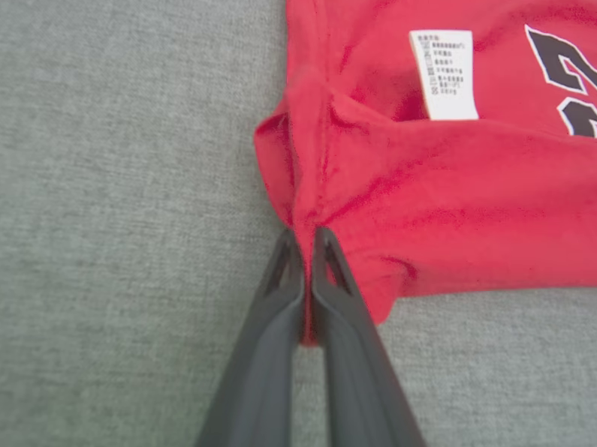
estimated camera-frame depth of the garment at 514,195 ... 5 in
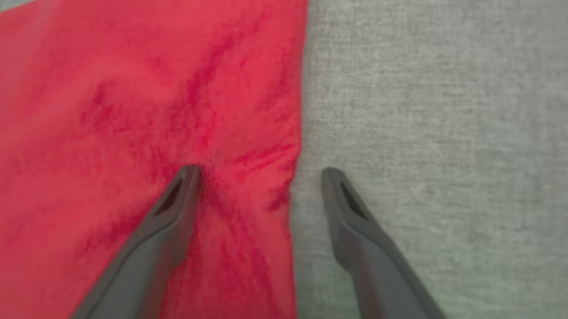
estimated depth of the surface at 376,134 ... 4 in
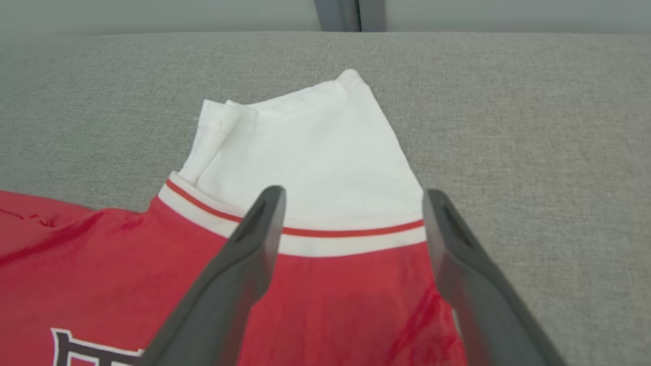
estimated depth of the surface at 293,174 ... 8 in
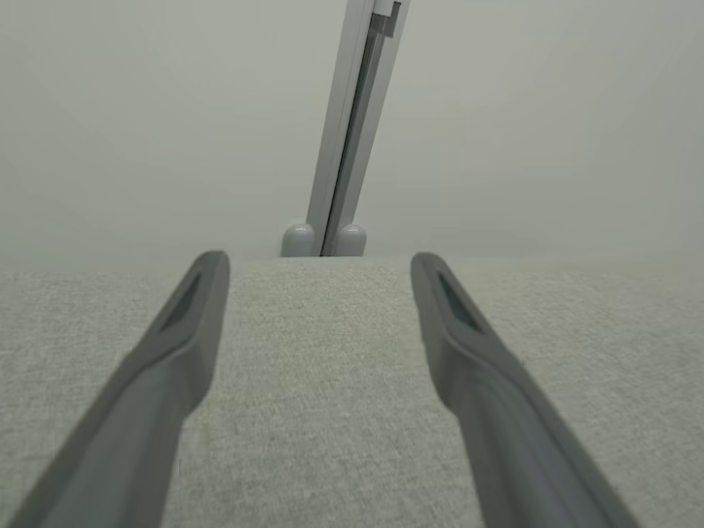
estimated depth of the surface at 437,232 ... 26 in
